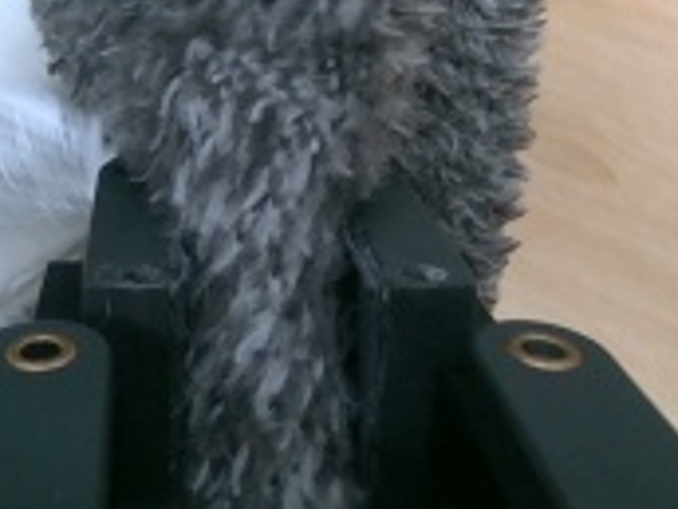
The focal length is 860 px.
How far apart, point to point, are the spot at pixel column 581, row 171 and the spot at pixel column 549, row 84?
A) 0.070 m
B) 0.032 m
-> B
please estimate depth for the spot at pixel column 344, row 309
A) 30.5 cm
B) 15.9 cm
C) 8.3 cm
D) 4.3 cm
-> C
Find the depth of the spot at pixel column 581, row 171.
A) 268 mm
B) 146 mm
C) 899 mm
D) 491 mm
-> A
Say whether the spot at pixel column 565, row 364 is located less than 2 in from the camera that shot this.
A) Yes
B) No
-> B
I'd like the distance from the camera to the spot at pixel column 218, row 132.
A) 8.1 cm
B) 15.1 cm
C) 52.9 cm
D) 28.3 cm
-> A
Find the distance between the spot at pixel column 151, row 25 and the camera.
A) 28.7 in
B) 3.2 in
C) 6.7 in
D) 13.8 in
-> B
